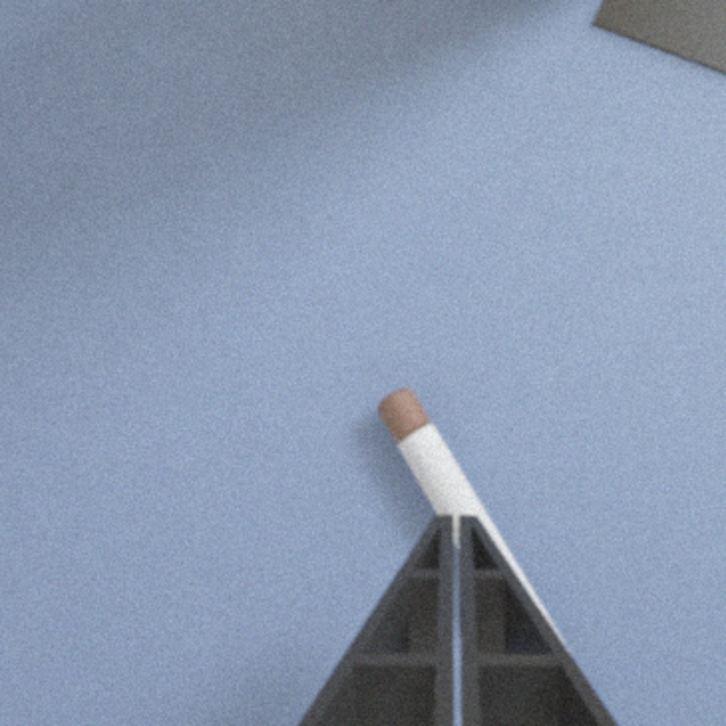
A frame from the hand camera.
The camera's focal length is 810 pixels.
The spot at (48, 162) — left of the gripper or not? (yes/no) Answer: Yes.
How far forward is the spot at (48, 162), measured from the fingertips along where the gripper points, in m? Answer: 0.062 m.
